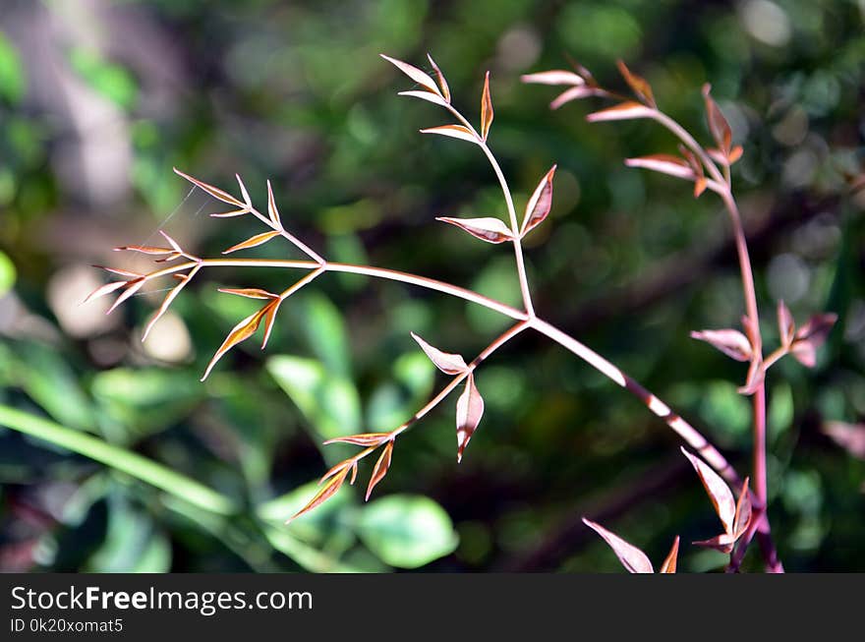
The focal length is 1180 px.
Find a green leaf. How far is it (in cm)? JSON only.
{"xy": [407, 530], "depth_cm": 44.4}
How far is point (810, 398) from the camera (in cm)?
48.6
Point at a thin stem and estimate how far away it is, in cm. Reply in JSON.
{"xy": [509, 211], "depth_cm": 29.8}
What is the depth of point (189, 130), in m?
0.60
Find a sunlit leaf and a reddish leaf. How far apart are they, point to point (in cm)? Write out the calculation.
Sunlit leaf: pixel (716, 492), depth: about 29.6 cm
Reddish leaf: pixel (468, 415), depth: about 30.0 cm
Gap in the image plane: about 6.5 cm
Depth gap = 30.0 - 29.6 = 0.4 cm
Straight-line distance = sqrt(gap in the image plane^2 + depth gap^2) = sqrt(6.5^2 + 0.4^2) = 6.5 cm
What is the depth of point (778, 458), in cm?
46.6
